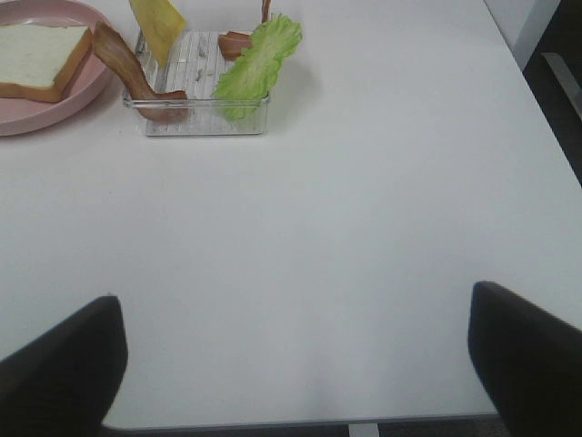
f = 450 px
pointing at the lettuce: required horizontal and vertical move
I need it in millimeters. 28 millimetres left, then 30 millimetres up
What's the z-distance of the plate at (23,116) from the camera (millimeters)? 451 millimetres
State the lateral offset of the plate with respect to the gripper tips. I need it in millimeters. 255 millimetres left
